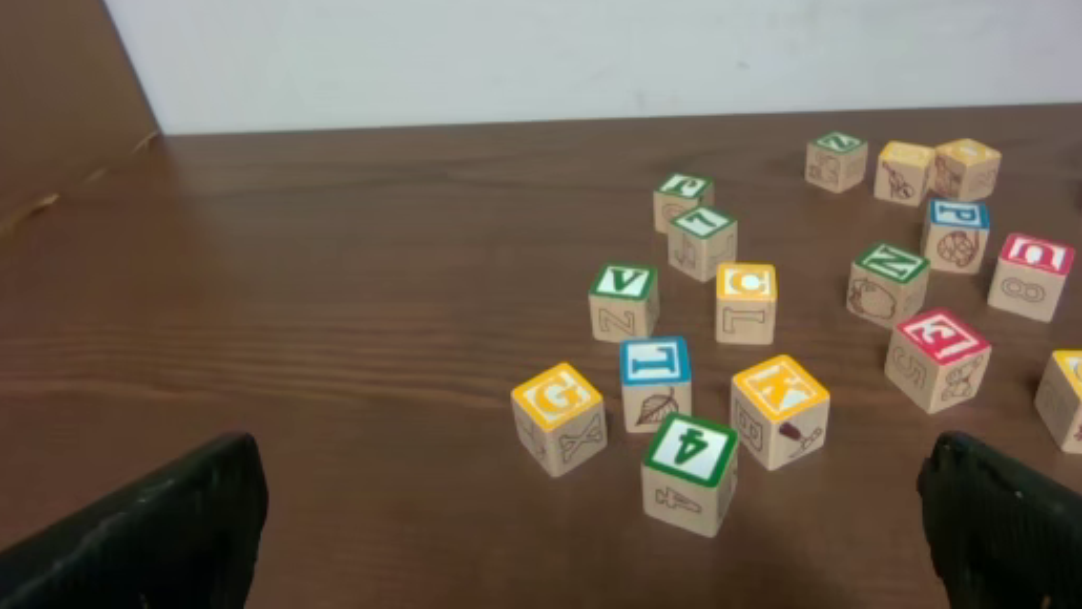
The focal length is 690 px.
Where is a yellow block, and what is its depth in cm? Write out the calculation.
Location: (780, 387)
Edges: (759, 366), (804, 411)
Span in the image = sqrt((804 - 759)^2 + (411 - 366)^2) = 64 px
Physical span ≈ 2.7 cm
Depth = focal length * physical span / span in the image = 690 * 2.7 / 64 = 29.1 cm
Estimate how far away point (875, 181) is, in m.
0.46
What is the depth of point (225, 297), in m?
0.43
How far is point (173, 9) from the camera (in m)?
0.62
